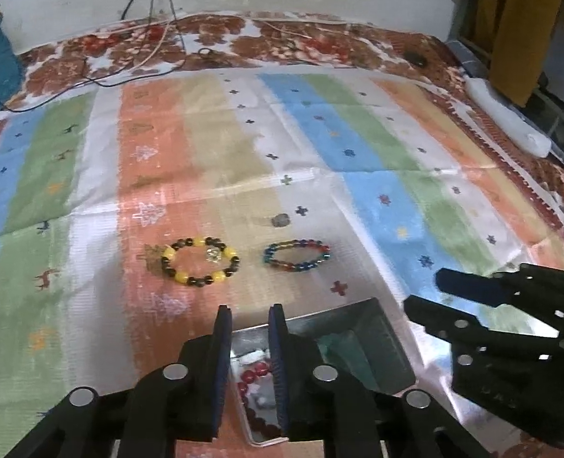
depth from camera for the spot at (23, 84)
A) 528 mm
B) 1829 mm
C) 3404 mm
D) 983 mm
A

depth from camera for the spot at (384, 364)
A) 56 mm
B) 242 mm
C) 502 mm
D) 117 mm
B

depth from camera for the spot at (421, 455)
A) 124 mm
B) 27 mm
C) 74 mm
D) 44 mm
D

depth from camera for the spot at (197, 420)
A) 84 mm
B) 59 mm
B

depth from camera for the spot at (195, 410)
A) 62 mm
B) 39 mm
A

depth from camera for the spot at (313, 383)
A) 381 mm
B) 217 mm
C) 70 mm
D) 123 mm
C

